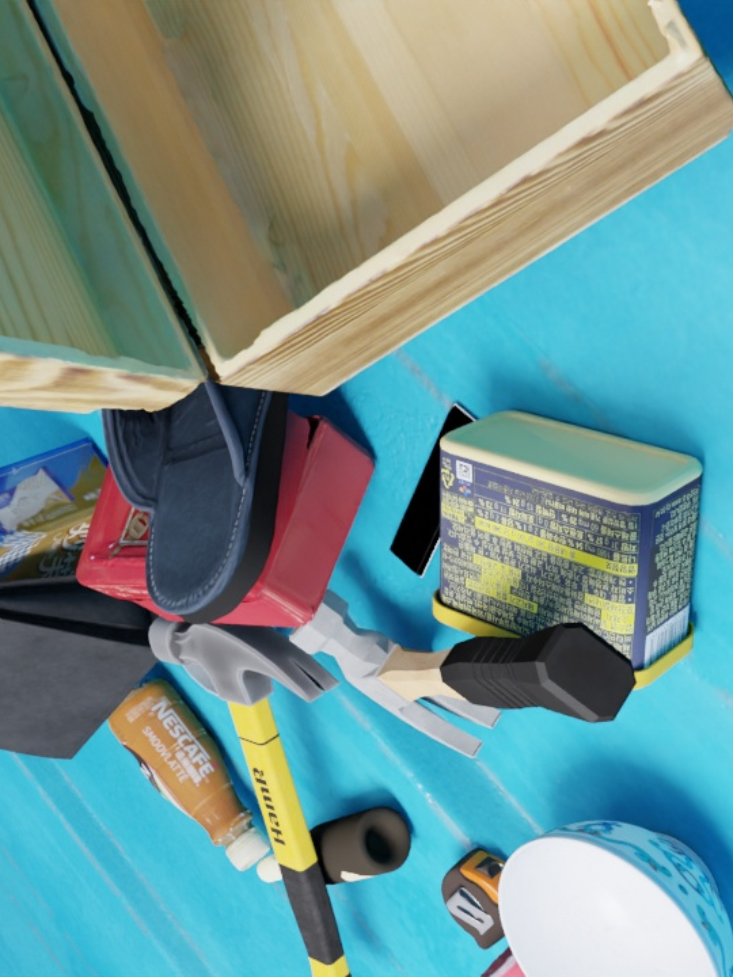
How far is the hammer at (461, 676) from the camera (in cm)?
65.4
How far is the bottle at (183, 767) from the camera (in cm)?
99.9
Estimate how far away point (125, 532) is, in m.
0.728
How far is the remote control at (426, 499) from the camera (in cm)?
74.4
